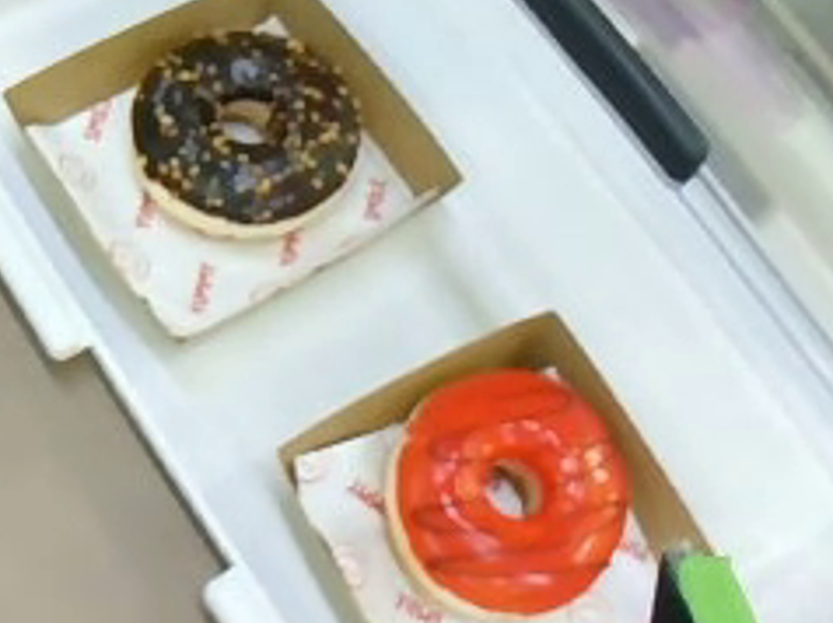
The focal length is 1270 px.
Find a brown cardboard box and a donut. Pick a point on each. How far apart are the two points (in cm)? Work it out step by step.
Brown cardboard box: pixel (537, 344), depth ≈ 48.6 cm
Donut: pixel (498, 432), depth ≈ 45.5 cm
Gap in the image plane ≈ 3.6 cm
Depth gap = 48.6 - 45.5 = 3.1 cm
Straight-line distance = √(gap in the image plane² + depth gap²) = √(3.6² + 3.1²) = 4.8 cm
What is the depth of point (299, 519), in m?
0.47
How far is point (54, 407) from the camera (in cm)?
47.4
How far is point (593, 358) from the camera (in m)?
0.48
